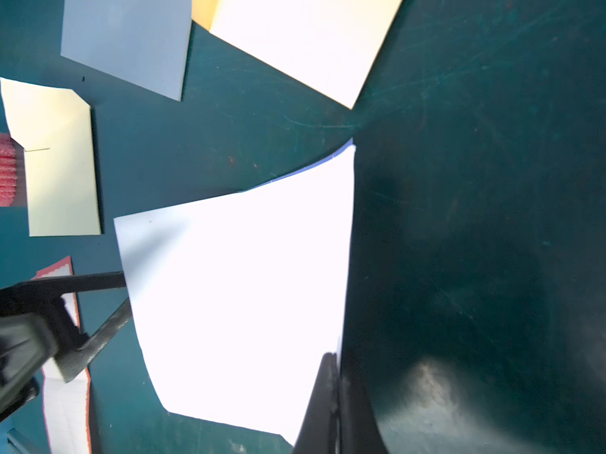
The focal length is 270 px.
Quick one: depth of the spot at pixel 485,207? In inches, please.
Answer:
3.5
Which sits in front relative to the camera, the spot at pixel 367,131 or the spot at pixel 145,223?
Answer:
spot at pixel 367,131
Can you tell how far the spot at pixel 386,148 is from the camera? In inches, please.
Answer:
4.2
Now find how far the spot at pixel 485,207 is from the spot at pixel 262,46. In inches, please.
Answer:
5.0
